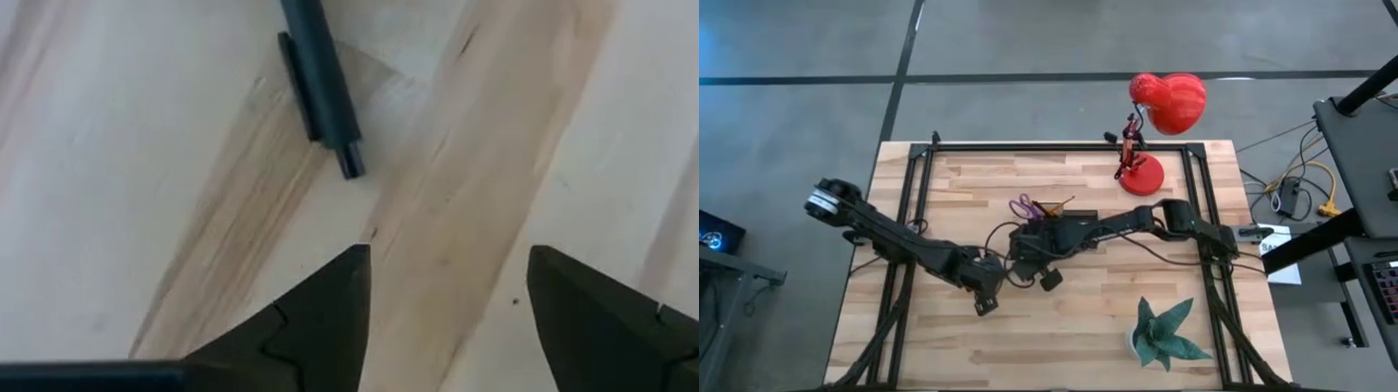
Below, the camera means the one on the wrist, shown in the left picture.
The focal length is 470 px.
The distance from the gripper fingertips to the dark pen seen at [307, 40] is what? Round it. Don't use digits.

Seven centimetres.

